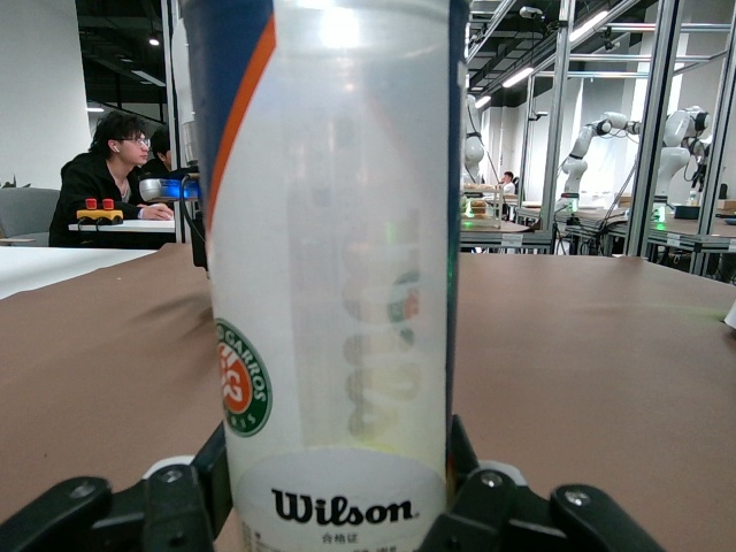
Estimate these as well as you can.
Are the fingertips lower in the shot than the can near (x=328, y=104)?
yes

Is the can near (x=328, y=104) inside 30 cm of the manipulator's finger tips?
yes

